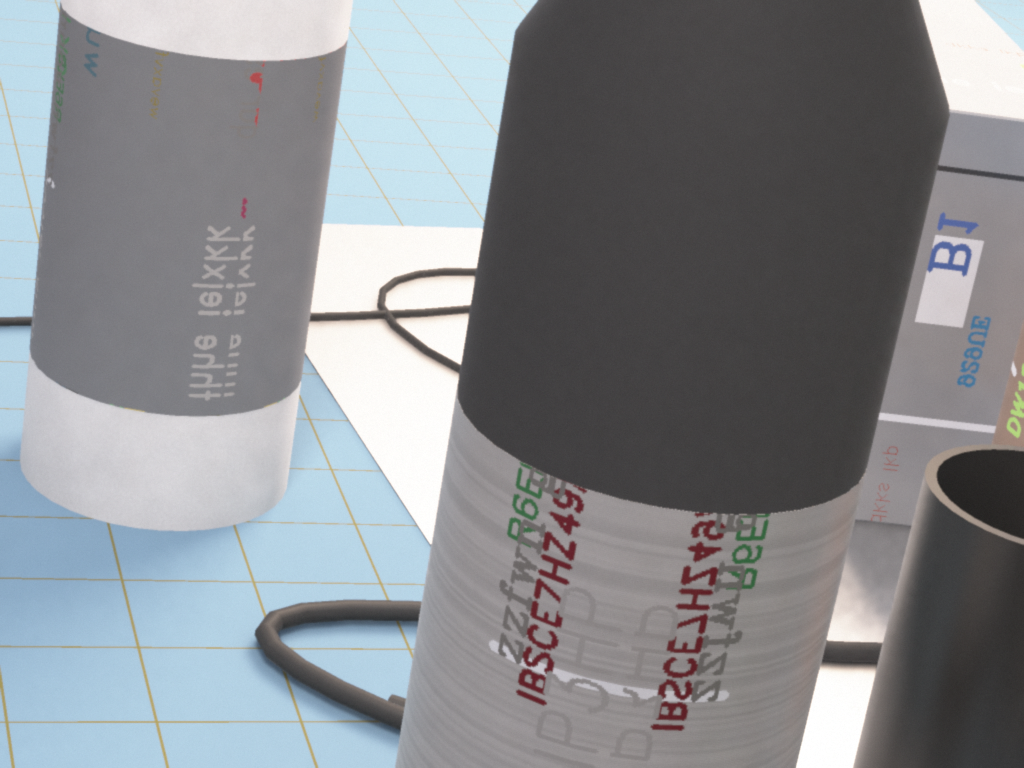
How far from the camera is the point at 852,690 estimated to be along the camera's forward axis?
0.749 meters

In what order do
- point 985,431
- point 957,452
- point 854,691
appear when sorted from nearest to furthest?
point 957,452 → point 854,691 → point 985,431

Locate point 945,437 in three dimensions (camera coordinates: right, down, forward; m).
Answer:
(0.150, 0.019, 0.853)

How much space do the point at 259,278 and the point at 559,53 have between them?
30.0cm

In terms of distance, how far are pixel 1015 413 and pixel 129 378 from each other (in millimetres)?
274

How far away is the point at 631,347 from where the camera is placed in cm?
46.9

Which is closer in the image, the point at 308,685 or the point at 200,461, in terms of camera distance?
the point at 308,685

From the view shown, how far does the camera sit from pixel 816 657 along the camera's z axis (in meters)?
0.521

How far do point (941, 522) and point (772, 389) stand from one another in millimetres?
166

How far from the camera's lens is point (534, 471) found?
48.8 centimetres

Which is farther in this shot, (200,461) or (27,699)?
(200,461)

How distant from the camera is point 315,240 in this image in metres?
0.773

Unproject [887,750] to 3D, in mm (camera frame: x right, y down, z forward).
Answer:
(99, 97, 649)

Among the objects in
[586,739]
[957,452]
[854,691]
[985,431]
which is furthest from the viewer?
[985,431]

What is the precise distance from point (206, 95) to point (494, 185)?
9.72 inches

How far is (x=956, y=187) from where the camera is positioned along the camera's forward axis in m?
0.816

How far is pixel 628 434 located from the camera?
1.560ft

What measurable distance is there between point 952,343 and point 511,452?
0.380m

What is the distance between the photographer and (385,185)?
1124 mm

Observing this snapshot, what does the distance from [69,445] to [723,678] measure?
0.330 metres

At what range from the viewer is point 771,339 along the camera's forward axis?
46.8 cm

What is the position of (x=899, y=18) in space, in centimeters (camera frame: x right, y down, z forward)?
(7.4, -6.9, 46.7)

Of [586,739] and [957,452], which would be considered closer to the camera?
[586,739]
